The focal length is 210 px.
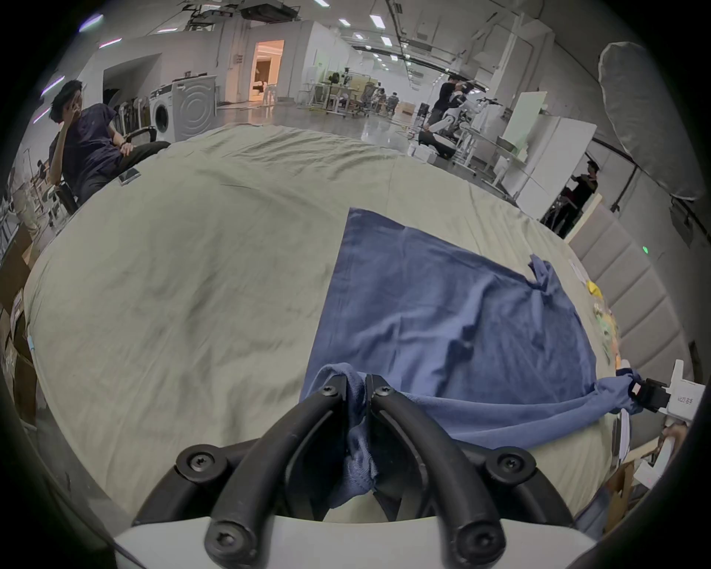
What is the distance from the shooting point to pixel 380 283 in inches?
10.75

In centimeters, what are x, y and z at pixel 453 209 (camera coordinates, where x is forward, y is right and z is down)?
(49.9, 25.9, -20.0)

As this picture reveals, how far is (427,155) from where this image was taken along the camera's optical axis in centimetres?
248.0

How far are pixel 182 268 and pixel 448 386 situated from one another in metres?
0.356

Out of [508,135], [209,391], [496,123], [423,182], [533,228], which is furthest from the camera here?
[496,123]

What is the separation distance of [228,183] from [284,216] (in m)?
0.178

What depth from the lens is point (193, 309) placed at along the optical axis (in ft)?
0.623

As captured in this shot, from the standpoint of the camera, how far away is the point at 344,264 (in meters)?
0.279

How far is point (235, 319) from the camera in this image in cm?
19.8

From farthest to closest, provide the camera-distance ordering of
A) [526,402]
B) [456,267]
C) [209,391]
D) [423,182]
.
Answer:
1. [423,182]
2. [456,267]
3. [526,402]
4. [209,391]

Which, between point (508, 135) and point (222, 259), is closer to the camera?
point (222, 259)

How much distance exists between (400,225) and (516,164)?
415.5 centimetres

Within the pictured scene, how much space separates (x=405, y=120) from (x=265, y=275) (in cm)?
678.0

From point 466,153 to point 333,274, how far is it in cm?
465.6

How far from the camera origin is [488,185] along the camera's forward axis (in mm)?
2940

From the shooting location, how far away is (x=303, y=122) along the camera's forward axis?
2986 mm

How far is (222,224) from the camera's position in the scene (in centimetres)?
27.7

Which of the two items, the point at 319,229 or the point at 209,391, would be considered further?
the point at 319,229

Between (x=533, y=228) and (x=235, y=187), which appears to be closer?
(x=235, y=187)

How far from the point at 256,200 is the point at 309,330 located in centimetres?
26.1

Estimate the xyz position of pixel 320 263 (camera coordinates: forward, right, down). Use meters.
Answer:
(0.271, -0.047, -0.029)

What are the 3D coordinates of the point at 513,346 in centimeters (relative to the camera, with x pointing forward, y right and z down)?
(26.1, 24.6, 9.6)

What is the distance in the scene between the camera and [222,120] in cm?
277.3
